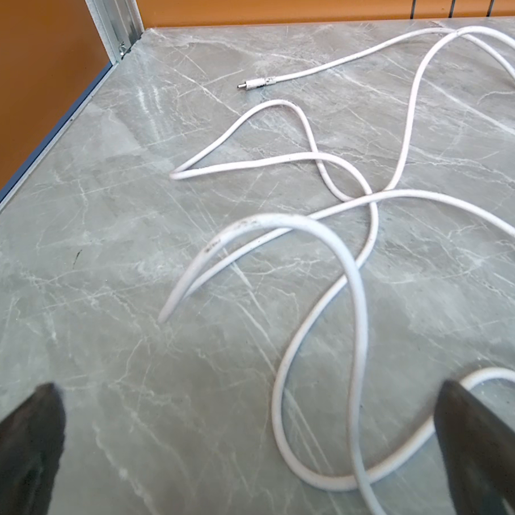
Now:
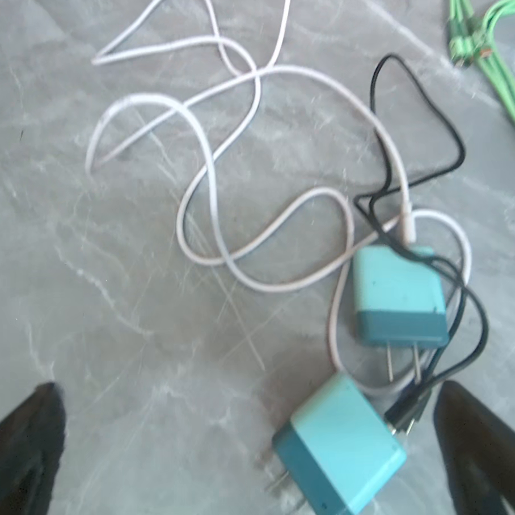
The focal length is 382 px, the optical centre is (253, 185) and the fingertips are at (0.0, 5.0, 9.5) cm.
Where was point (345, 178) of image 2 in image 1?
out of view
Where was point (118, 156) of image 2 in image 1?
[193, 293]
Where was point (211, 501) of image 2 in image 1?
out of view
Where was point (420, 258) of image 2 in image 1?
out of view
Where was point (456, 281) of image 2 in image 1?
out of view
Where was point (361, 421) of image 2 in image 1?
out of view
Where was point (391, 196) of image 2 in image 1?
out of view
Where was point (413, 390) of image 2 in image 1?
out of view
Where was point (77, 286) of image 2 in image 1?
[117, 500]
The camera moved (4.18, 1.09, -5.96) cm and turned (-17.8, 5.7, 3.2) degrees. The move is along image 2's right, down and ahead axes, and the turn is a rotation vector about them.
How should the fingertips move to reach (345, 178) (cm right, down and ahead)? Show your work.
Same point in image 1: out of view, so can't triangulate
Depth by eye ~ 24.5 cm
Right of the camera = (x - centre x) * depth / focal length = (345 - 253) * 24.5 / 382 = 5.9 cm
Down from the camera = (y - centre y) * depth / focal length = (178 - 185) * 24.5 / 382 = -0.4 cm
From the fingertips = (right, down, depth) - fingertips = (5.9, -0.4, 24.5) - (0.0, 5.0, 9.5) = (5.9, -5.4, 15.0) cm
Between the fingers? no
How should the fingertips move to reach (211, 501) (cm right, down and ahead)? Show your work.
Same point in image 1: out of view, so can't triangulate
Depth by eye ~ 18.2 cm
Right of the camera ~ -2.0 cm
Down from the camera ~ 14.1 cm
From the fingertips = (right, down, depth) - fingertips = (-2.0, 14.1, 18.2) - (0.0, 5.0, 9.5) = (-2.0, 9.1, 8.7) cm
Between the fingers? no
